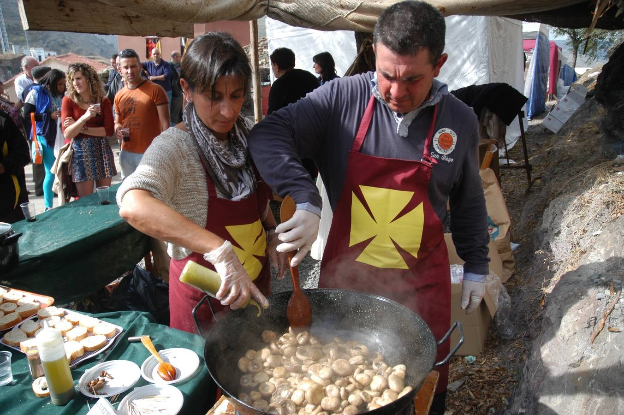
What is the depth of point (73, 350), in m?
1.631
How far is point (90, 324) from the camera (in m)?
1.821
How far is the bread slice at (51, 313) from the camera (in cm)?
194.3
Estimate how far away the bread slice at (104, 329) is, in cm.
177.7
